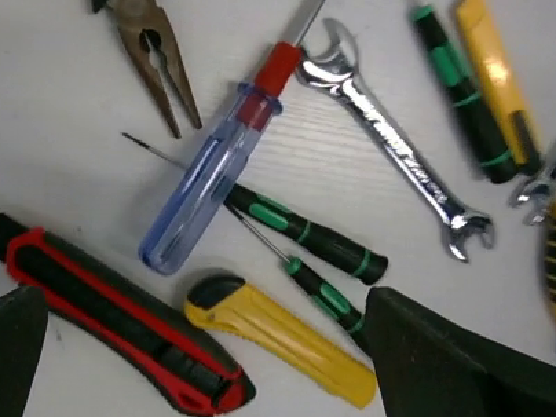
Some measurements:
### Keeping the open-end wrench @ (x=394, y=142) where it is, which way must the red-and-black knife @ (x=113, y=335) be moved to reach it, right or left?
Right

### Which sideways move, left or right, gets the gripper away from the yellow knife @ (x=284, y=341)?
Left

### To land on the red-and-black knife @ (x=113, y=335), should the open-end wrench @ (x=394, y=142) move up or down on screen?
Down

### To get the red-and-black knife @ (x=113, y=335) onto the blue-handled screwdriver @ (x=201, y=183), is the required image direction down or up?
Up

### When the open-end wrench @ (x=394, y=142) is moved to the yellow knife @ (x=284, y=341), is the motion up or down in the image?
Down

